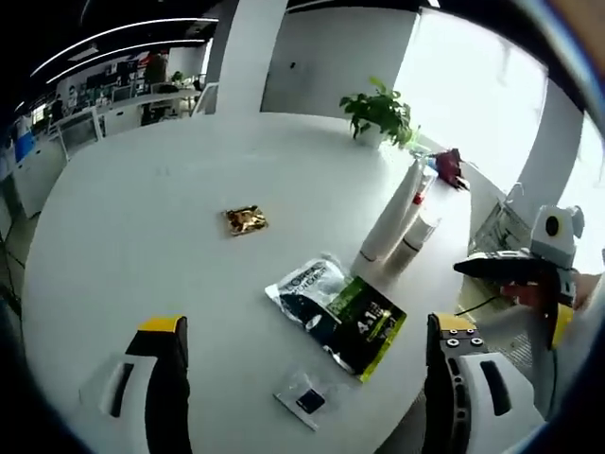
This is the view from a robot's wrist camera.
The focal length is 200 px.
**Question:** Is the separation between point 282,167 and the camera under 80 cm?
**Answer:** Yes.

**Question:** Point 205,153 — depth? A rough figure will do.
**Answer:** ~47 cm.

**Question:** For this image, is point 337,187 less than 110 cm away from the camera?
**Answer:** Yes.

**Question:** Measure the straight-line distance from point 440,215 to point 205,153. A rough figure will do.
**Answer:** ~73 cm.

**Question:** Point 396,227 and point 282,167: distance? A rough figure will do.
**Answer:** ~35 cm.

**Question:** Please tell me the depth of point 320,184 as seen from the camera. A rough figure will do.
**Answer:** ~47 cm.

